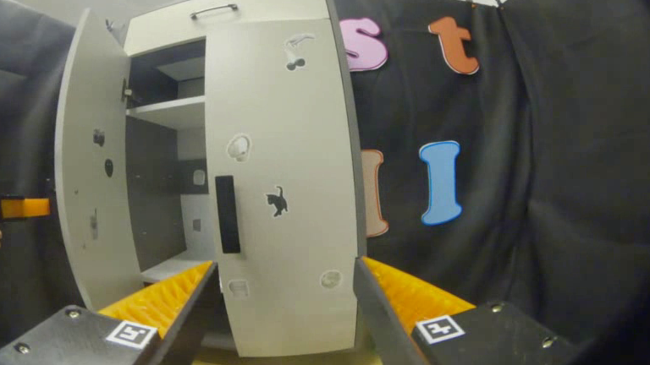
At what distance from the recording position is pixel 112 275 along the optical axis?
15.63 inches

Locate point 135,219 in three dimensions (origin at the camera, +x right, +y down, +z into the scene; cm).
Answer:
(-43.8, 11.4, 52.3)

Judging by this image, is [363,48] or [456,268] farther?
[456,268]

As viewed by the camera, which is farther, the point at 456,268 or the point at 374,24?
the point at 456,268

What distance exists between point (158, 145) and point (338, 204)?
1.719ft

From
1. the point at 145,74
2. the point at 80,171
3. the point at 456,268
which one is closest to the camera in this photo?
the point at 80,171

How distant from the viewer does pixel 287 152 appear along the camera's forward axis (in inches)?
18.82

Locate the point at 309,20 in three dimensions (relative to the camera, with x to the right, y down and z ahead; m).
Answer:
(-0.020, -0.383, 0.475)

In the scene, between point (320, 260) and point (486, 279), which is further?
point (486, 279)

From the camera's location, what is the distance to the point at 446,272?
0.920 meters

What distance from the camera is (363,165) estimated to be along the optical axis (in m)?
0.855

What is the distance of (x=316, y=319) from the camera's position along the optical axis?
49.4cm

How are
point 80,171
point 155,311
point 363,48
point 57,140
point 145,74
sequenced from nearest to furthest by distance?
point 155,311 → point 57,140 → point 80,171 → point 145,74 → point 363,48

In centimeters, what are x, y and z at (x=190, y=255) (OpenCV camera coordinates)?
(-39.3, 26.4, 72.2)

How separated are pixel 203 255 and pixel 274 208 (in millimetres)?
433

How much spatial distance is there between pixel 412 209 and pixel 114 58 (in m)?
0.984

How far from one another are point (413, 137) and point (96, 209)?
899 mm

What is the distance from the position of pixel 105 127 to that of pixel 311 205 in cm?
45.7

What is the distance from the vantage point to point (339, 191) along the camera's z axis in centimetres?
48.5

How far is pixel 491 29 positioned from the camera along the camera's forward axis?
84.3cm

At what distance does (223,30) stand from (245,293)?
62.6cm

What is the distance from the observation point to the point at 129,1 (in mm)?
1346

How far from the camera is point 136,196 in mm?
534
